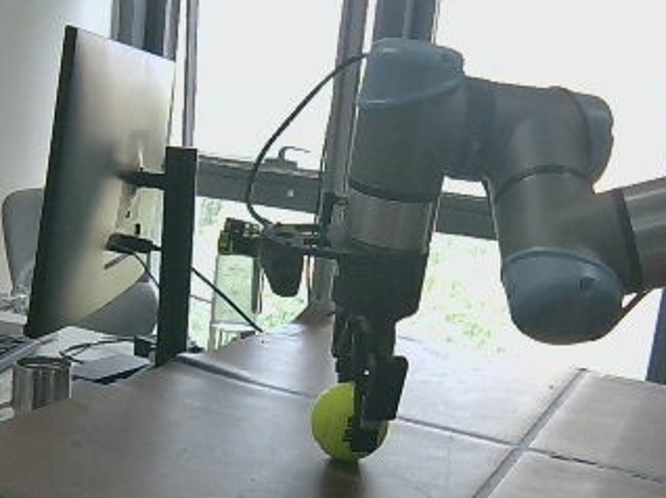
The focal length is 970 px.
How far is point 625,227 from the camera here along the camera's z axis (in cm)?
67.7

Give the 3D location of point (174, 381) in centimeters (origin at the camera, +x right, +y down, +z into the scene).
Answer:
(-16.7, 14.0, 101.7)

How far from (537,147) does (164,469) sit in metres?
0.382

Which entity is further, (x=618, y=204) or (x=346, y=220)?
(x=346, y=220)

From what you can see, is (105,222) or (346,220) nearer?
(346,220)

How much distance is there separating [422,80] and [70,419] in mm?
432

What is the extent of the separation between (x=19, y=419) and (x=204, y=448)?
0.168m

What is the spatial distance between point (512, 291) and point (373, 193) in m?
0.135

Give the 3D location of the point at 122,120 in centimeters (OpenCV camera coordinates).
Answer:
(-25.2, -15.3, 118.0)

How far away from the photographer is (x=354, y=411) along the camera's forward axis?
0.808m

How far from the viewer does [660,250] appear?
67.2 centimetres

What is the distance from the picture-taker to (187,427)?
877 millimetres

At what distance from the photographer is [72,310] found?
109.2cm

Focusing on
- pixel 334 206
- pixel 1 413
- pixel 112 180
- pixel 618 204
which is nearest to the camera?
pixel 618 204

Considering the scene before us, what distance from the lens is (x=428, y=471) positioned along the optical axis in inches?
32.97

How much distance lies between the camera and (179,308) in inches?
48.58

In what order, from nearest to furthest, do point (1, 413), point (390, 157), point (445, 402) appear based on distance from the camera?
1. point (390, 157)
2. point (1, 413)
3. point (445, 402)

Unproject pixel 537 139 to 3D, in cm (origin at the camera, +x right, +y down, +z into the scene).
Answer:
(14.9, -8.0, 72.4)

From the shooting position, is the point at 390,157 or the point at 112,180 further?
the point at 112,180

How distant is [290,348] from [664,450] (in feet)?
1.534

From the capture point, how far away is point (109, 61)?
1.088 meters

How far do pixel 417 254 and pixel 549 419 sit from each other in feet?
1.247

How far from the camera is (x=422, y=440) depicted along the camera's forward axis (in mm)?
921
